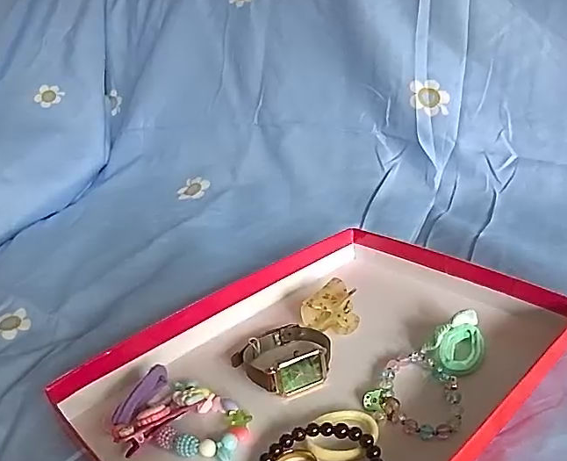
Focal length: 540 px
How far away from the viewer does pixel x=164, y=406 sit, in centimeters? It's roughly 27.9 centimeters from the lens.
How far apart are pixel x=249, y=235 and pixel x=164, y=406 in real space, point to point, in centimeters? Close to 31.3 centimeters.
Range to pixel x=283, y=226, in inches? Roughly 23.1 inches from the viewpoint.
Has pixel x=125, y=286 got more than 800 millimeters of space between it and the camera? No
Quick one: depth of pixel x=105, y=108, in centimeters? It's about 87.5 centimeters away.
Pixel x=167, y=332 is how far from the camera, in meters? Roughly 0.351 meters from the viewpoint.
